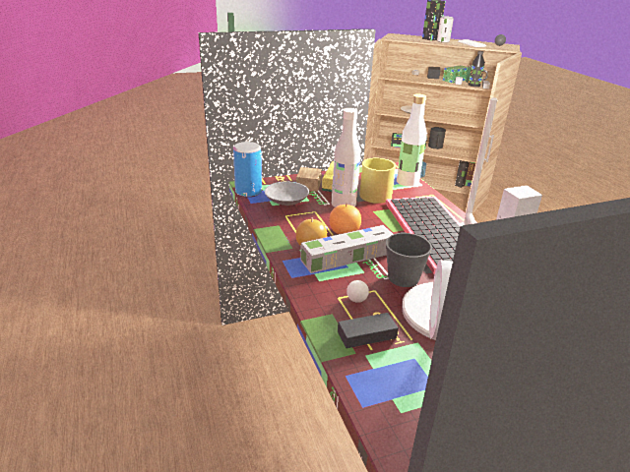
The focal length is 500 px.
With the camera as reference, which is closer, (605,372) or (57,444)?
(605,372)

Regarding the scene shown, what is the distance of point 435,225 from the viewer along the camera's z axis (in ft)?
3.630

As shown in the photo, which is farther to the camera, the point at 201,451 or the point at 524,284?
the point at 201,451

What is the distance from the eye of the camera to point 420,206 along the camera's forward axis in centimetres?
118.1

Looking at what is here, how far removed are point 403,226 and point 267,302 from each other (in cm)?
89.9

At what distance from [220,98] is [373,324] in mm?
915

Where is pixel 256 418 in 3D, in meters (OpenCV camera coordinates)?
(-0.177, 0.553, 1.514)

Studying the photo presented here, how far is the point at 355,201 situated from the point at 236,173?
295 millimetres

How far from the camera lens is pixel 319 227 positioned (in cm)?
100.5

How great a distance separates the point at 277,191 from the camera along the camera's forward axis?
4.076 feet

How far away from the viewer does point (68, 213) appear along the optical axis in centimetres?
254.8

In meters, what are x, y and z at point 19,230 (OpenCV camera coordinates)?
(-1.416, -0.026, 2.392)

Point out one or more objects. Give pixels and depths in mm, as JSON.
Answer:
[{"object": "can", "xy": [247, 169], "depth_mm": 1188}, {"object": "box", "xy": [367, 329], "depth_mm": 795}, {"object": "bowl", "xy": [286, 193], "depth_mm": 1246}, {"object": "ball", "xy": [357, 291], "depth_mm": 867}]

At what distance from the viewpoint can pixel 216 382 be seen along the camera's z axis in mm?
1631

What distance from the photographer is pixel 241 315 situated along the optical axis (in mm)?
1874

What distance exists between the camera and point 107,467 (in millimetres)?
1359

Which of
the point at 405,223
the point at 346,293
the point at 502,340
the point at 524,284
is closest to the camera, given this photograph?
the point at 524,284

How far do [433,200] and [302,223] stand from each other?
0.378 m
